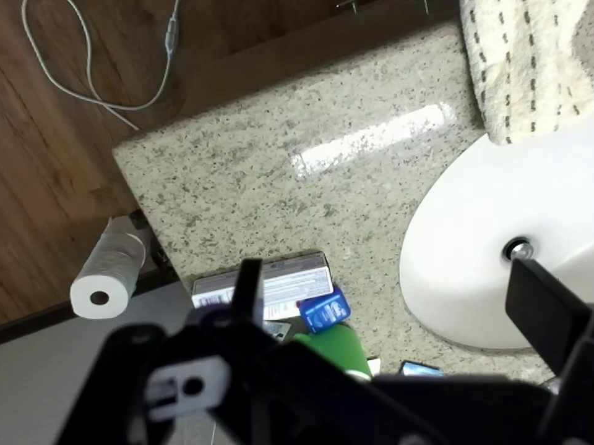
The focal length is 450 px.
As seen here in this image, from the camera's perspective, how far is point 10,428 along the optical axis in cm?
103.3

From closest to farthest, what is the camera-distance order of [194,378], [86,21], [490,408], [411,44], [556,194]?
1. [490,408]
2. [194,378]
3. [411,44]
4. [556,194]
5. [86,21]

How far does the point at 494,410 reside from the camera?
87 millimetres

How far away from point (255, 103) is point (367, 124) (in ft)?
0.350

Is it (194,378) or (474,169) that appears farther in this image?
(474,169)

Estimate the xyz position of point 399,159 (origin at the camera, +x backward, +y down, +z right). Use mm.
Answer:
(-449, -63, 101)

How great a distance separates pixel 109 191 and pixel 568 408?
1.346 meters

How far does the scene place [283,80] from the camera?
408mm

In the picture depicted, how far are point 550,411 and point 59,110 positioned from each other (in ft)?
4.333

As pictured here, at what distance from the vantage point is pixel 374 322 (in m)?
0.539

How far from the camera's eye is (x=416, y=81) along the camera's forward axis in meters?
0.415

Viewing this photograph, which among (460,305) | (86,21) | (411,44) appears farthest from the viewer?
(86,21)

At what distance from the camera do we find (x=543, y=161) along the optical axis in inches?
18.93

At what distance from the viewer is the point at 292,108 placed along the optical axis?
412 millimetres

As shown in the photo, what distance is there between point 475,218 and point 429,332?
0.154 m

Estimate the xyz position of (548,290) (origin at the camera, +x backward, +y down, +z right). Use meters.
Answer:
(-0.133, 0.020, 0.074)

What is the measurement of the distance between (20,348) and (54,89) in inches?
29.90

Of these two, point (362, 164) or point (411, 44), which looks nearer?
point (411, 44)

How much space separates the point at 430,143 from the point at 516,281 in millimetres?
314

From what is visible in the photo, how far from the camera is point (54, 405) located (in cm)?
105.1

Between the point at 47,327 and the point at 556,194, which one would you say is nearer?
the point at 556,194

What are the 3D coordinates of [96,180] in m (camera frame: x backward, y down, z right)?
(-1.269, -0.117, -0.560)

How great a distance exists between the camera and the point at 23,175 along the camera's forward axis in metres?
1.242
